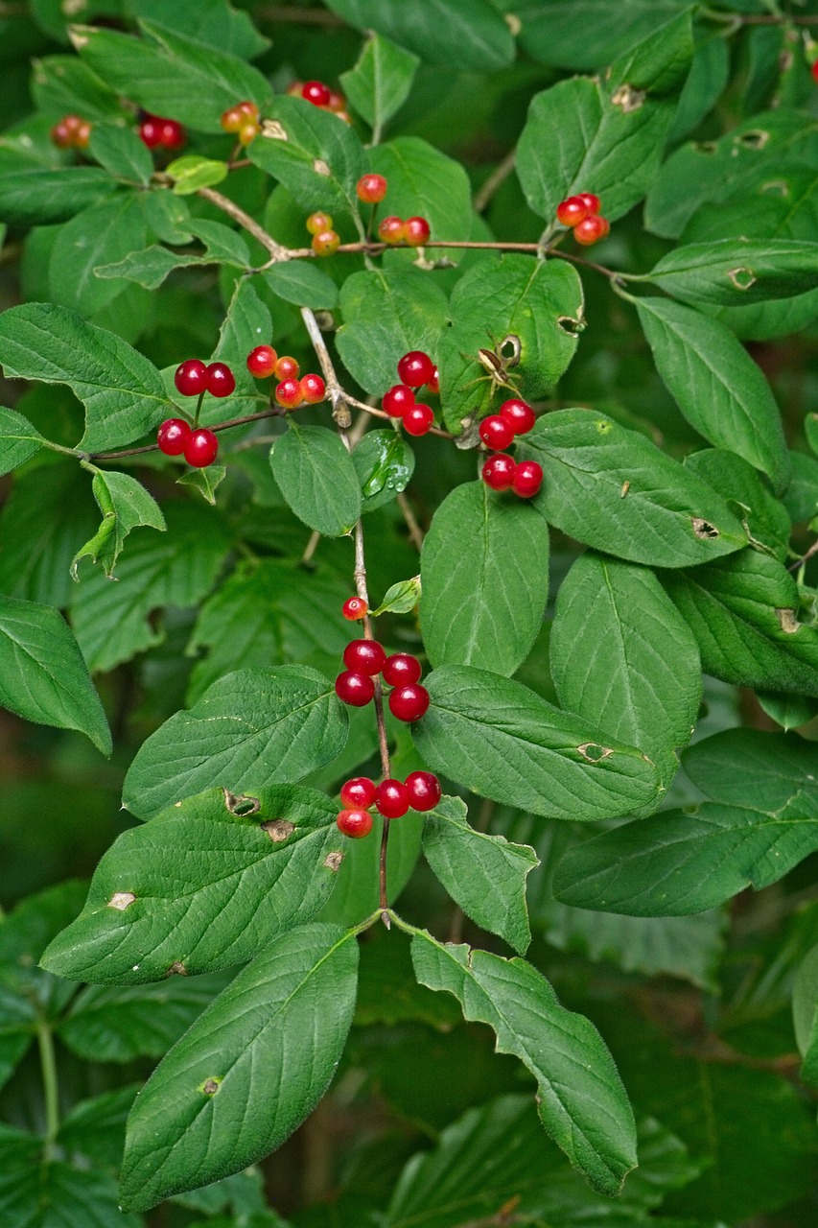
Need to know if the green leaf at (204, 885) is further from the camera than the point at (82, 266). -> no
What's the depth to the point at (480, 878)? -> Estimated at 0.314 metres.
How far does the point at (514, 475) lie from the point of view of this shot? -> That's 0.338 metres.
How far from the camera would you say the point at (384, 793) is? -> The depth is 0.318 metres.
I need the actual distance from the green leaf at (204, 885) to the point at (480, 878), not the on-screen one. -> I get 0.050 metres.
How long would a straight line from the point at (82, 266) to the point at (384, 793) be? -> Around 0.157 metres.
